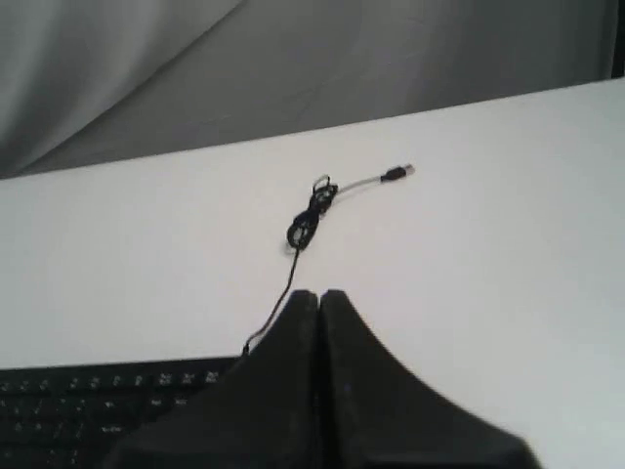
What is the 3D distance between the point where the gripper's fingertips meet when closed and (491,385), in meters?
0.257

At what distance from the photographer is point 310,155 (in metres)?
0.638

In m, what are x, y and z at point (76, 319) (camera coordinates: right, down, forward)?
(-0.234, 0.104, 0.482)

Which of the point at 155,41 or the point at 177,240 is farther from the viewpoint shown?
the point at 155,41

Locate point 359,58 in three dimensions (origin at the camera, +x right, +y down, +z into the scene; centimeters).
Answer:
(10.2, -33.5, 102.8)

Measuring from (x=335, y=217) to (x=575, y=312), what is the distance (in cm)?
24.3

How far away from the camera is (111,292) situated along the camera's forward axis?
0.504 m

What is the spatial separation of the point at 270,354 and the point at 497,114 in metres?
0.599

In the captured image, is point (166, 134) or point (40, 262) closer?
point (40, 262)

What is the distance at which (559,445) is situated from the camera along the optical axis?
292 mm

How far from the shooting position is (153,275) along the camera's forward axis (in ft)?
1.681

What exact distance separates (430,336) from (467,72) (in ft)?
2.624

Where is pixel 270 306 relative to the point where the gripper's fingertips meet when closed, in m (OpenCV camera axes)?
(-0.040, 0.049, 0.315)

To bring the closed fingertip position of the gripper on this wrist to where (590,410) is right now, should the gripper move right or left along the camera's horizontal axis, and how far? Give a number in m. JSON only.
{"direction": "right", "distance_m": 0.173}

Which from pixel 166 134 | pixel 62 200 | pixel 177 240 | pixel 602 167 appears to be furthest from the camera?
pixel 166 134

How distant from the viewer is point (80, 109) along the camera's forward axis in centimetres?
112.5

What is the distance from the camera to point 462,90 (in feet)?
3.437

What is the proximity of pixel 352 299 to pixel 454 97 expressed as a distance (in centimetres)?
77.0

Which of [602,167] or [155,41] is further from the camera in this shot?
[155,41]

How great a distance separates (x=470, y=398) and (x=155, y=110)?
3.295ft

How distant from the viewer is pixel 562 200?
0.458 meters

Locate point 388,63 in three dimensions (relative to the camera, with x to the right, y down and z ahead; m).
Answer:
(0.162, -0.325, 1.030)

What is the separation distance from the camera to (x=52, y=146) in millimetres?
1183

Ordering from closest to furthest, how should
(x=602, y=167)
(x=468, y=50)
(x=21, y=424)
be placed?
(x=21, y=424) < (x=602, y=167) < (x=468, y=50)

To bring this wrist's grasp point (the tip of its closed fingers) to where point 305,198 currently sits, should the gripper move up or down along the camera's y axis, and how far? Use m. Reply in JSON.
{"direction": "up", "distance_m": 0.053}

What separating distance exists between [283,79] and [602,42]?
0.649 metres

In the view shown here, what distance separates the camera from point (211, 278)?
1.591 feet
